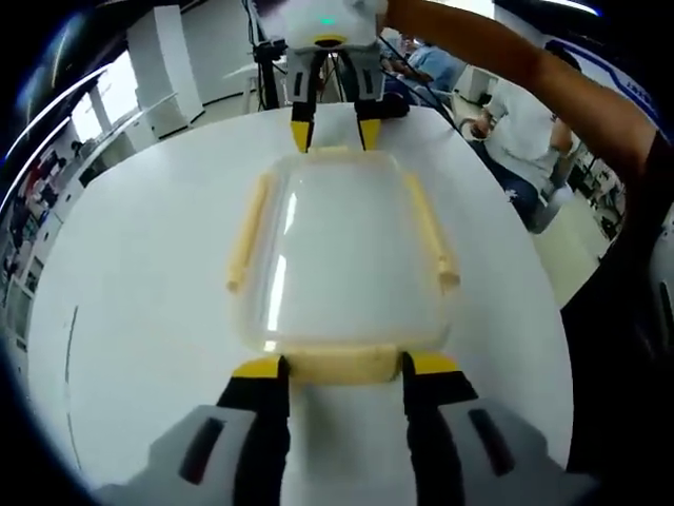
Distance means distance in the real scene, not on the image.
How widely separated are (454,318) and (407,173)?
15.6 cm

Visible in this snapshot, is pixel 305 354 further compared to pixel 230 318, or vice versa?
pixel 230 318

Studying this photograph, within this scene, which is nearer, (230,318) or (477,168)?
(230,318)

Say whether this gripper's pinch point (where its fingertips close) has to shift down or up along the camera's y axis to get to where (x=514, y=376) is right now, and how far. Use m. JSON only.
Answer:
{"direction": "down", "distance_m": 0.037}

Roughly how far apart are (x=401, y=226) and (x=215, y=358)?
171mm

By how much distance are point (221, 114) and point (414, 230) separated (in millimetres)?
3794

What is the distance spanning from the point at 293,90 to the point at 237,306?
0.663 feet

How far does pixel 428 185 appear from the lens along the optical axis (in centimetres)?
21.1

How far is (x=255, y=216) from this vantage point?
177 millimetres

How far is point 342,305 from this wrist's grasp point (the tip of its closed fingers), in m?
0.022

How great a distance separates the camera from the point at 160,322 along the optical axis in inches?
5.14

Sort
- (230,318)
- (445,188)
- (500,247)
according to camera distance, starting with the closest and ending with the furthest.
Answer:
1. (230,318)
2. (500,247)
3. (445,188)

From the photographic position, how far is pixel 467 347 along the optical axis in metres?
0.120

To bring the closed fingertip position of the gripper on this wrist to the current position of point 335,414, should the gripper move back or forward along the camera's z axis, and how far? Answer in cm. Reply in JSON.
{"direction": "back", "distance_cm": 2.3}

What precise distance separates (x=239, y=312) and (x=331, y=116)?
32.9 cm

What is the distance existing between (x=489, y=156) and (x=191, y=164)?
0.940 metres

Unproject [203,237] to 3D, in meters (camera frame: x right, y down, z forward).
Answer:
(-0.129, -0.014, 0.179)

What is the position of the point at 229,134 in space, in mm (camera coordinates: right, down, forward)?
(-199, -207, 313)

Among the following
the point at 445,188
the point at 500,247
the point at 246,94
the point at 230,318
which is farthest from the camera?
the point at 246,94

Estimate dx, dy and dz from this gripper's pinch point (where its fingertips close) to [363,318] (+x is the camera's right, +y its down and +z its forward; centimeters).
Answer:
(1.6, -0.9, 0.8)

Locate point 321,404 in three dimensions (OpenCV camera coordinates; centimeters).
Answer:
(-1.2, 8.7, 10.6)

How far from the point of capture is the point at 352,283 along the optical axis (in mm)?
148

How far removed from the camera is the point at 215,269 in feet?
0.521

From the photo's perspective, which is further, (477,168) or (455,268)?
(477,168)

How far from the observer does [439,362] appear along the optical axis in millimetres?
88

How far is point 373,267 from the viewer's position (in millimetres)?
154

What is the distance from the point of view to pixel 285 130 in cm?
29.7
